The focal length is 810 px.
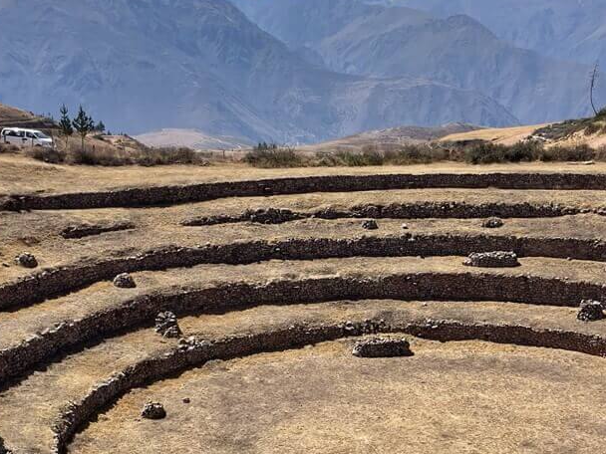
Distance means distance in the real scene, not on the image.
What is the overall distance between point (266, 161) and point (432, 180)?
17.9 m

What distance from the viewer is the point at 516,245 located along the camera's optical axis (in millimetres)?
44226

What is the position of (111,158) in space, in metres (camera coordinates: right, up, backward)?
(-14.65, 5.25, -63.34)

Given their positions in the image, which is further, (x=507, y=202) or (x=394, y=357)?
(x=507, y=202)

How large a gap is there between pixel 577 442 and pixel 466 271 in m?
15.4

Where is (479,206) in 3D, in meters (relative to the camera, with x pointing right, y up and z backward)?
(10.82, 1.25, -48.70)

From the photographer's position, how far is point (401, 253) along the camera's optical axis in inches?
1798

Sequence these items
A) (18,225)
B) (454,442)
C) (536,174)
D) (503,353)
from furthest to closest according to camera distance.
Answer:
(536,174), (18,225), (503,353), (454,442)

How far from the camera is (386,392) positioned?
32.8m

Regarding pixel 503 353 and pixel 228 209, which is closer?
pixel 503 353

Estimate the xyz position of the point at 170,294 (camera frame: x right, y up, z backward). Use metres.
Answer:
(-6.26, -3.20, -39.23)

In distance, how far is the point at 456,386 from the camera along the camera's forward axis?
109 feet

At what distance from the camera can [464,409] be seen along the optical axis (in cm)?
3076

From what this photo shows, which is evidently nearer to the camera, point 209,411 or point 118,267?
point 209,411

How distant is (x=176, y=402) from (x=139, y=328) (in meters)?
6.53

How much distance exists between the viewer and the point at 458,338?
38721 mm

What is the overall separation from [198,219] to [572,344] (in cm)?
2252

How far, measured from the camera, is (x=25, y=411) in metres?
28.5

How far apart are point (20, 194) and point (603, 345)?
3269 cm

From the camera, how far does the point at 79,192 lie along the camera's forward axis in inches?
1943

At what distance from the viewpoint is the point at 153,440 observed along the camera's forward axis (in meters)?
28.7

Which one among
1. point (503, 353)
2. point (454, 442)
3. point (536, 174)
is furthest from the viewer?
point (536, 174)

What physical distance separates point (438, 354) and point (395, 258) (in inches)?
359
